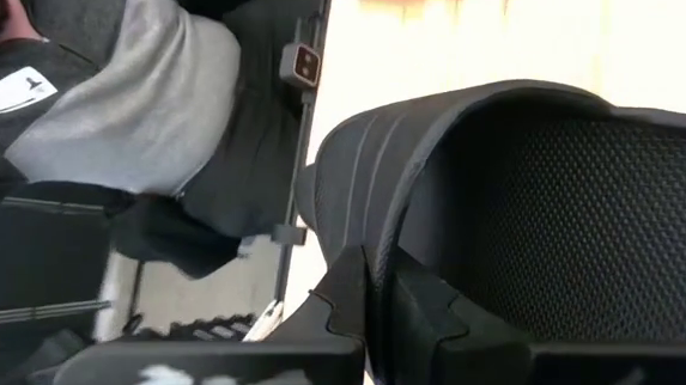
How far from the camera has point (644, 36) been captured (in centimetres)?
34.0

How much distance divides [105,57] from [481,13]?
687 mm

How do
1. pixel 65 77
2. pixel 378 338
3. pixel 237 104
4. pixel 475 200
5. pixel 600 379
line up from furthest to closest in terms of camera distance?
pixel 237 104, pixel 65 77, pixel 475 200, pixel 378 338, pixel 600 379

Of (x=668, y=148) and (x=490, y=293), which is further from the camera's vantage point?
(x=490, y=293)

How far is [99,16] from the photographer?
71.2cm

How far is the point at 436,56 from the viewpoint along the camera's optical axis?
441 mm

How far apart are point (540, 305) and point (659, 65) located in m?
0.329

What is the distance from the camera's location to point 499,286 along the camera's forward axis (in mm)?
128

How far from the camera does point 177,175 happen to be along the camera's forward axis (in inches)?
34.83

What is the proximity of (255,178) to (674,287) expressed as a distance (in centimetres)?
79.8

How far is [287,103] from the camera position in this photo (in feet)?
2.885

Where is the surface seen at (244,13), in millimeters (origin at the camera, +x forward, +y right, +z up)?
(931, -239, 434)

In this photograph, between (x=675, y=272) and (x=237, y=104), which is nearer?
(x=675, y=272)

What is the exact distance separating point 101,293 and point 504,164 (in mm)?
2125

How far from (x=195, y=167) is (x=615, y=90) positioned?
79.8cm

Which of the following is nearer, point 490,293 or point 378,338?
point 378,338

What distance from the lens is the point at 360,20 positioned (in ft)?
1.649

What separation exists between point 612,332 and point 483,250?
1.63 inches

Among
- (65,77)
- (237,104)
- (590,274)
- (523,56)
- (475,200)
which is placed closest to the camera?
(590,274)

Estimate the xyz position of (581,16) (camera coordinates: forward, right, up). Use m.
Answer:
(0.369, 0.225, 0.167)

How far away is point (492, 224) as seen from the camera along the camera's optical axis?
13.2cm

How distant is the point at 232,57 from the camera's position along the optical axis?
885 mm

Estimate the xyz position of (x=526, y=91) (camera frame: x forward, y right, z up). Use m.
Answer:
(0.101, 0.047, 0.026)
